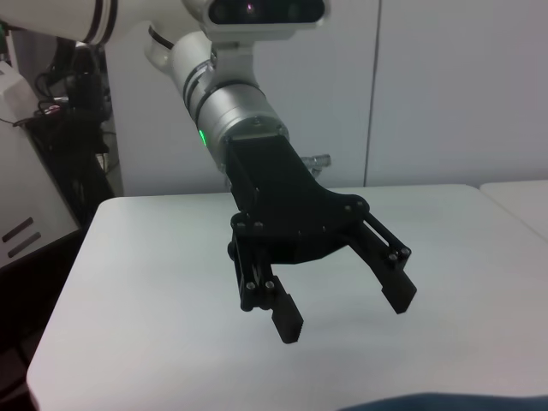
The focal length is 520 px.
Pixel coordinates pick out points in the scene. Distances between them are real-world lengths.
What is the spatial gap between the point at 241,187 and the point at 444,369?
0.249 meters

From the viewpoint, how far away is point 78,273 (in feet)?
1.920

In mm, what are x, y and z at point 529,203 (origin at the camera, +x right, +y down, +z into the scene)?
(377, -6, 788)

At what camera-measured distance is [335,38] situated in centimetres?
75.4

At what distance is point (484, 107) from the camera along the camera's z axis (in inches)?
32.53

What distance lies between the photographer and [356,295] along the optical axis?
21.74 inches

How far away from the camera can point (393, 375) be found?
1.454 feet

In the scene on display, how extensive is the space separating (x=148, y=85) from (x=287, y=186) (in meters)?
0.484

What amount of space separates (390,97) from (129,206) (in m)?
0.424

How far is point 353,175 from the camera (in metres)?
0.845

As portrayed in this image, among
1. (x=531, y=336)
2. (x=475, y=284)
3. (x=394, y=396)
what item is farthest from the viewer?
(x=475, y=284)

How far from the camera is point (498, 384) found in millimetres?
435

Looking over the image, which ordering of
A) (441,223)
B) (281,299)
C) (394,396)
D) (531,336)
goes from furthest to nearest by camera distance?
(441,223) > (531,336) > (394,396) > (281,299)

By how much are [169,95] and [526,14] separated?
1.767ft

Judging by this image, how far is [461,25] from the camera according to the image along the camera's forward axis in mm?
769

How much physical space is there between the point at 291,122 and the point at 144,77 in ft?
0.739

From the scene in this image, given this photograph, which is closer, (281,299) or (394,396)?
(281,299)

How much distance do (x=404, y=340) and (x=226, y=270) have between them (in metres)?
0.215

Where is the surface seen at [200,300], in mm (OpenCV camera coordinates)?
(-81, 97, 541)

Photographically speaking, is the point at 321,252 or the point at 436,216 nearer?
the point at 321,252

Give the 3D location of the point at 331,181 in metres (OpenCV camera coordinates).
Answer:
(0.086, -0.043, 0.846)

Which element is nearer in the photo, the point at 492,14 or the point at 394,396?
the point at 394,396

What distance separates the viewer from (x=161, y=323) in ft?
1.656
